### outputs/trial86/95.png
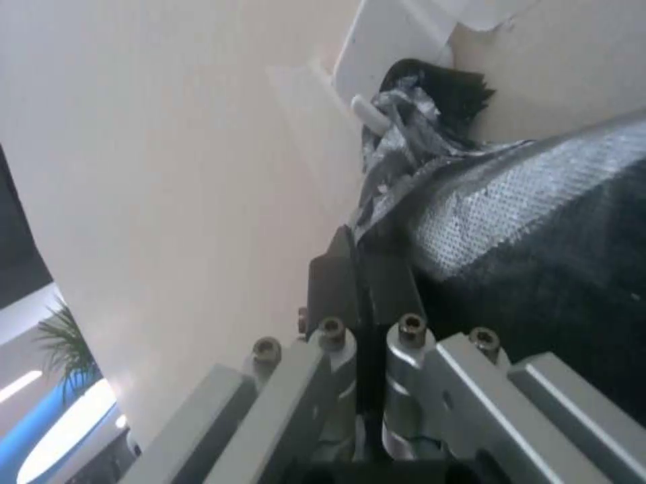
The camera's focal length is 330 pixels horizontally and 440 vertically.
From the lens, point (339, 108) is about 20 cm away.
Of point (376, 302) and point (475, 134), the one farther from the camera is point (475, 134).
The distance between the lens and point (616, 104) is 12 cm.
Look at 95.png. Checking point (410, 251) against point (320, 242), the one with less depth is point (410, 251).
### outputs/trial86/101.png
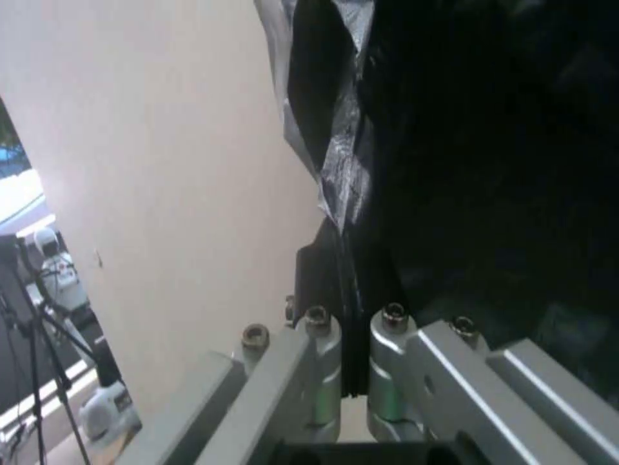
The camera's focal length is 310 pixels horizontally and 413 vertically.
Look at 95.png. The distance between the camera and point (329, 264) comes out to 12 cm.
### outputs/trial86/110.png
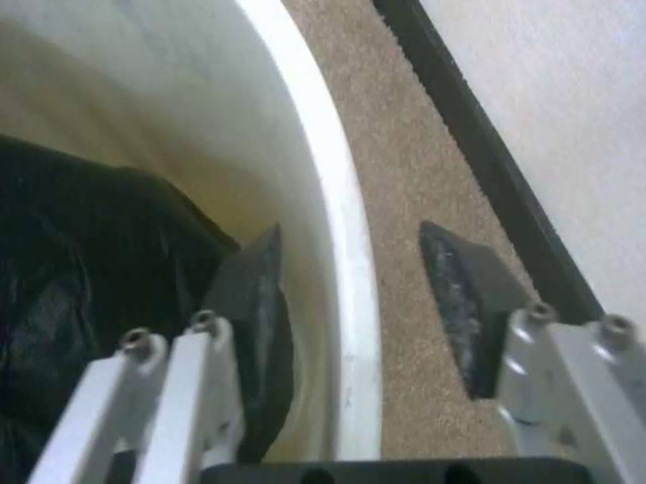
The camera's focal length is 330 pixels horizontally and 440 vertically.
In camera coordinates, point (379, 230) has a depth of 40 cm.
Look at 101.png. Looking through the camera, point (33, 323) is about 142 cm away.
